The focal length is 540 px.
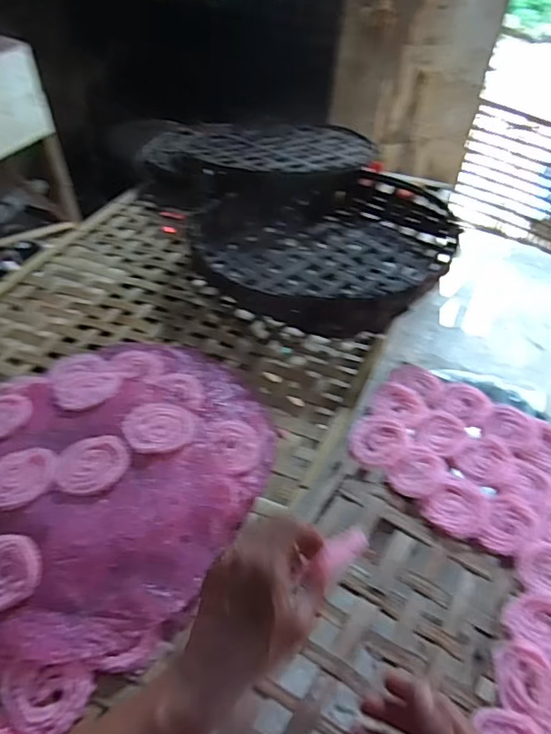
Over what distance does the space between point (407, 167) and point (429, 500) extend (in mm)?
1838

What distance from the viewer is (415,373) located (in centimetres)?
74.8

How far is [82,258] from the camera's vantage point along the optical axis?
0.913 m

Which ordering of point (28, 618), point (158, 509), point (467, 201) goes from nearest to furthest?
point (28, 618) → point (158, 509) → point (467, 201)

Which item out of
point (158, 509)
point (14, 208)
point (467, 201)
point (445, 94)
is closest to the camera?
point (158, 509)

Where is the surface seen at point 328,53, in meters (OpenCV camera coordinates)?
(0.213, -1.267, 2.173)

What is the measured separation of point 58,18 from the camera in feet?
7.325

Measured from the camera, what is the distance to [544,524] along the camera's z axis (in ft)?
1.959

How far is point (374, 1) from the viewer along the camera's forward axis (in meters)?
1.650

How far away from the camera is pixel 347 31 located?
1.699 metres

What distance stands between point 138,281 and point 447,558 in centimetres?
61.1

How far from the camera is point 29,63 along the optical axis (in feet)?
4.948

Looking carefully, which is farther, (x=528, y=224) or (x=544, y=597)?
(x=528, y=224)

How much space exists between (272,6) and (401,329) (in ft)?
4.625

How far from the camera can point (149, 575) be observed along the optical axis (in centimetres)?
53.0

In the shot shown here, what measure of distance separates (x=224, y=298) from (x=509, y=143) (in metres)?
2.000

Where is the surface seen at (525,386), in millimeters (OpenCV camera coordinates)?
(770, 60, 1644)

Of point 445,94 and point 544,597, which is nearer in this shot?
point 544,597

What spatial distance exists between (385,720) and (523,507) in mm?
303

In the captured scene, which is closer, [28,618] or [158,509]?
[28,618]

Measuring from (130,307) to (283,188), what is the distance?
38.2 centimetres

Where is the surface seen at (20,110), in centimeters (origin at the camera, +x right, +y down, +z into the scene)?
(-72.8, -73.2, 155.0)

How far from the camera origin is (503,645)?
1.639ft
